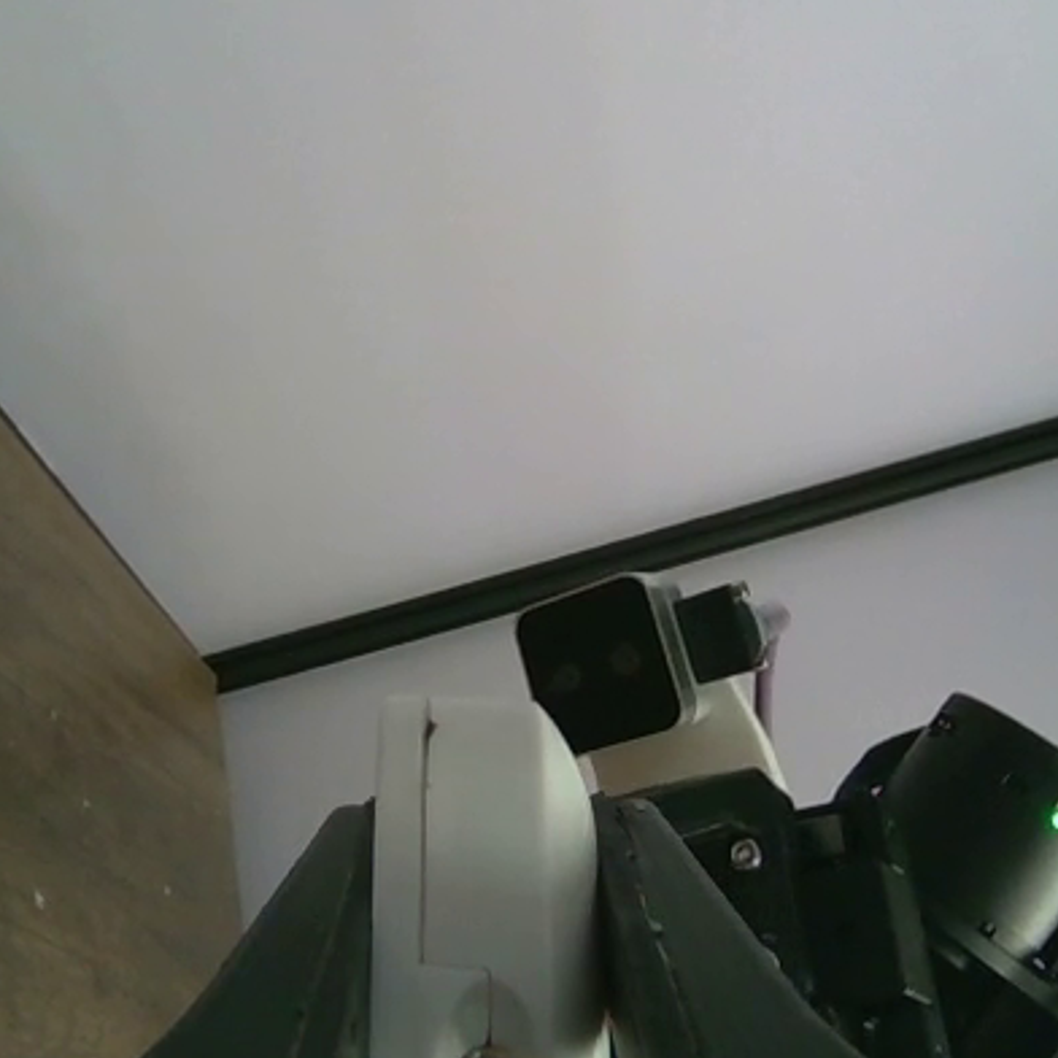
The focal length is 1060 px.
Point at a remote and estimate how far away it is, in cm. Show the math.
Pixel: (479, 892)
Endpoints: (373, 908), (595, 908)
Size in the image = 595 − 373 = 222 px
Actual size ≈ 1.8 cm
Distance from the camera = focal length × actual size ÷ size in the image = 1060 × 1.8 ÷ 222 = 8.6 cm
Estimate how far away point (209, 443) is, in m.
0.742
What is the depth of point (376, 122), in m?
0.580
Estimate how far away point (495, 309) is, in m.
0.712
